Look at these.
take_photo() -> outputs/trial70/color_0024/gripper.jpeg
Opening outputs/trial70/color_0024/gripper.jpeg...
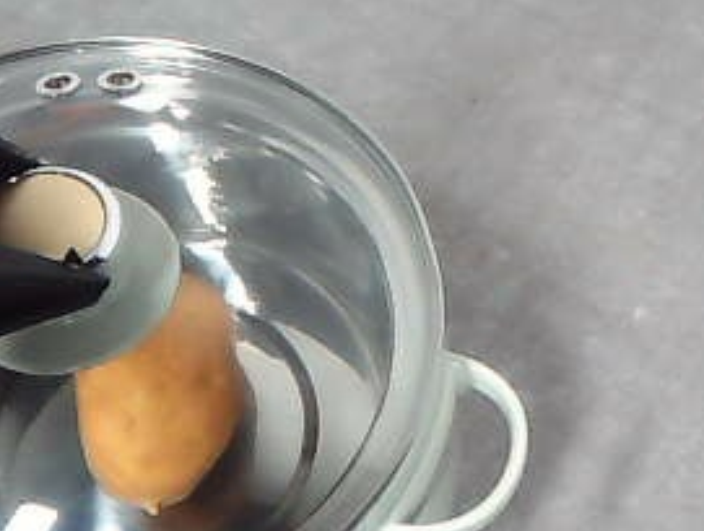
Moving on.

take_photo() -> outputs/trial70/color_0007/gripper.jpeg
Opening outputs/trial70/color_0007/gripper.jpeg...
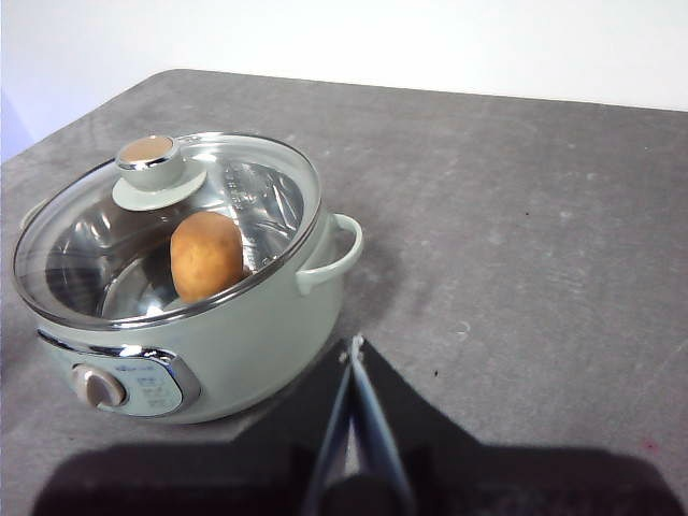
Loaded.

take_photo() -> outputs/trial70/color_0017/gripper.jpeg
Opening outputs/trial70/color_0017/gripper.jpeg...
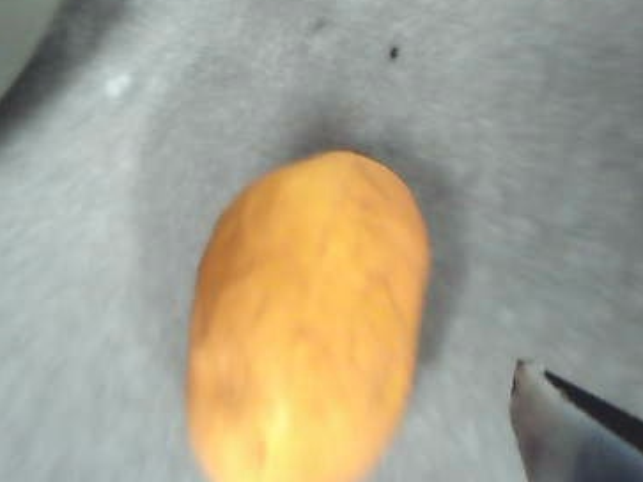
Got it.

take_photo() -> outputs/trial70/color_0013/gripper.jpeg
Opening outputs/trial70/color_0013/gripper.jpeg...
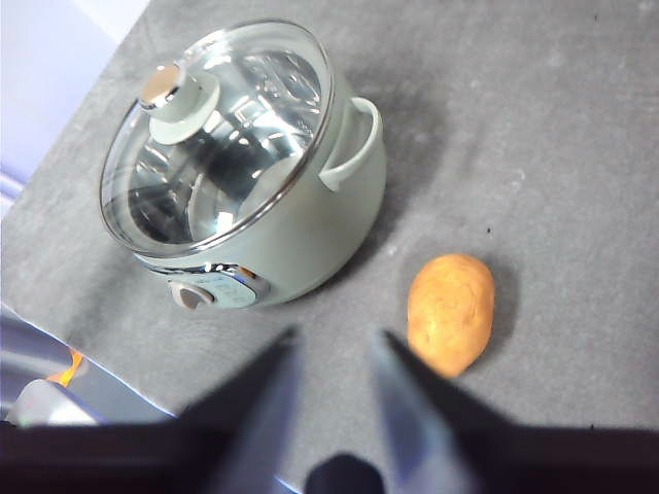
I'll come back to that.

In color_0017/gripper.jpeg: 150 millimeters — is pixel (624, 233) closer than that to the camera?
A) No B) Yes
A) No
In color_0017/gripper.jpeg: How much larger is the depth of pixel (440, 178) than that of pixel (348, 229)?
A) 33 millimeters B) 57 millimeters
B) 57 millimeters
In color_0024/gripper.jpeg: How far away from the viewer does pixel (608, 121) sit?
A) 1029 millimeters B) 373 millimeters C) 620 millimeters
C) 620 millimeters
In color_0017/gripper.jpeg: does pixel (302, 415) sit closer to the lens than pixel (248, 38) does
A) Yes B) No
A) Yes
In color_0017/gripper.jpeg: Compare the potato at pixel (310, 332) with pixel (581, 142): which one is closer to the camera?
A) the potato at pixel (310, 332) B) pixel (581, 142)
A) the potato at pixel (310, 332)
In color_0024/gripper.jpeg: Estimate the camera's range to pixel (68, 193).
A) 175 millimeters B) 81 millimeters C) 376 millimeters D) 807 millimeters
C) 376 millimeters
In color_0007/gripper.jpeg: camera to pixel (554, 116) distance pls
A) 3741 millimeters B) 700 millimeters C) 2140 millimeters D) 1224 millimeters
B) 700 millimeters
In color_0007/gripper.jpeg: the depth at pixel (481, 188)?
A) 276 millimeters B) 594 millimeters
B) 594 millimeters
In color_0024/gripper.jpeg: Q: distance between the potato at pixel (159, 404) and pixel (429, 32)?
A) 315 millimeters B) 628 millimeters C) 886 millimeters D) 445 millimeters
A) 315 millimeters
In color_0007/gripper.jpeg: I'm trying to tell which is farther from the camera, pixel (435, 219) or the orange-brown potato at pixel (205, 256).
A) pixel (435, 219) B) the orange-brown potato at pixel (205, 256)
A) pixel (435, 219)
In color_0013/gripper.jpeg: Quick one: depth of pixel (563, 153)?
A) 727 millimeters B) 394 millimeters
B) 394 millimeters
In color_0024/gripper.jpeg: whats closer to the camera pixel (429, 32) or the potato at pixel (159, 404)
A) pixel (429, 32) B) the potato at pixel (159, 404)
B) the potato at pixel (159, 404)
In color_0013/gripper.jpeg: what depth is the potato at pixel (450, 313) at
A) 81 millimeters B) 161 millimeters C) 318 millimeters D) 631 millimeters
C) 318 millimeters
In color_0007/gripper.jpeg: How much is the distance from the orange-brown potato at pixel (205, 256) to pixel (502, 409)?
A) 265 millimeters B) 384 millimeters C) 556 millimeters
A) 265 millimeters
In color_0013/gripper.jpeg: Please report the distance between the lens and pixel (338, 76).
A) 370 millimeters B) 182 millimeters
A) 370 millimeters
